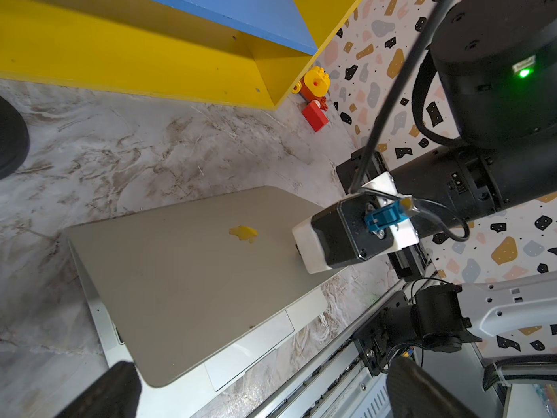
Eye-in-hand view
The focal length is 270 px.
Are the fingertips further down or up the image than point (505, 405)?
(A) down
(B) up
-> B
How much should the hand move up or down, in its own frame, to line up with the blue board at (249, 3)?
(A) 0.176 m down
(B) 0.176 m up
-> B
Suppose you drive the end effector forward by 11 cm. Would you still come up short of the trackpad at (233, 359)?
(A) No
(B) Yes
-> B
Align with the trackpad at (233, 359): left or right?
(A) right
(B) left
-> B
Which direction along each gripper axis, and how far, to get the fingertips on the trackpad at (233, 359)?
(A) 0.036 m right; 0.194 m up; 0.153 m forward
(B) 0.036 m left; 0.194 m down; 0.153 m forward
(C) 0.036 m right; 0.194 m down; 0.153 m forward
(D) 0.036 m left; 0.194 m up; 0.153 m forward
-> B
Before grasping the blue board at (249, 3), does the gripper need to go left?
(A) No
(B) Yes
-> B
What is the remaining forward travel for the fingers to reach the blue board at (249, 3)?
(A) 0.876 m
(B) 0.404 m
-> B
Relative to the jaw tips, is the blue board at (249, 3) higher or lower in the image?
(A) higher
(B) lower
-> A
